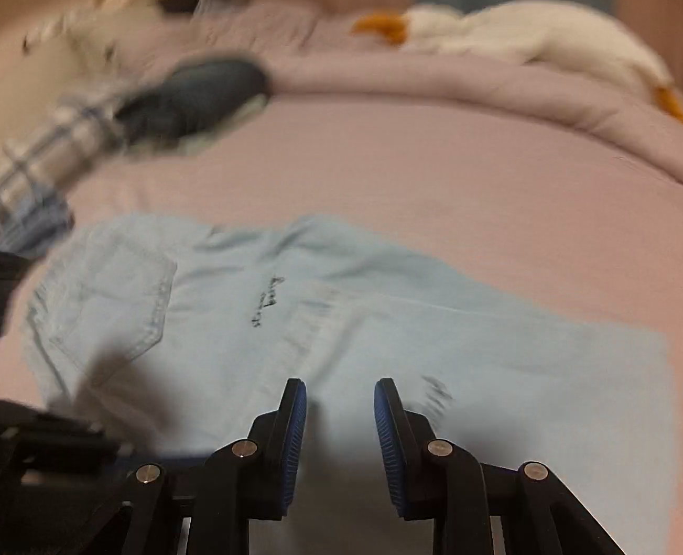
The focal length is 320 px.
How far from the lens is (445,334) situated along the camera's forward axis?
5.74 inches

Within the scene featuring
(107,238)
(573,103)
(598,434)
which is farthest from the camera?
(573,103)

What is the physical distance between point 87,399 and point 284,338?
131 mm

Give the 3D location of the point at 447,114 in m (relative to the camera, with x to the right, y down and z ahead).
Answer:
(0.133, -0.208, 0.358)

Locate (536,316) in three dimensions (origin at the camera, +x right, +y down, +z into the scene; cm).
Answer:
(10.0, 1.8, 14.5)

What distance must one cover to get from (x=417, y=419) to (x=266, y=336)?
0.094m

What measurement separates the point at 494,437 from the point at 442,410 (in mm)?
26

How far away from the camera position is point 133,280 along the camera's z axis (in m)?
0.191

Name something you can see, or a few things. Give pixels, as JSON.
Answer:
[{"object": "pink bed sheet", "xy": [444, 172]}, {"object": "stuffed goose", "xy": [523, 35]}]

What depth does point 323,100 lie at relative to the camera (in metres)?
0.447

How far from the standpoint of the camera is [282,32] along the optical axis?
0.702m

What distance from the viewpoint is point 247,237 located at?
204mm

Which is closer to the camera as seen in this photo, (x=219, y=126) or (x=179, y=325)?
(x=179, y=325)

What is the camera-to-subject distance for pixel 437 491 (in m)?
0.060

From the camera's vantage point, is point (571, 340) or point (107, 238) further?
point (107, 238)

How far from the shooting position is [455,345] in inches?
5.56

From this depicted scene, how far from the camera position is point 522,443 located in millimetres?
104

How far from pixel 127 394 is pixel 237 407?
7.1 centimetres
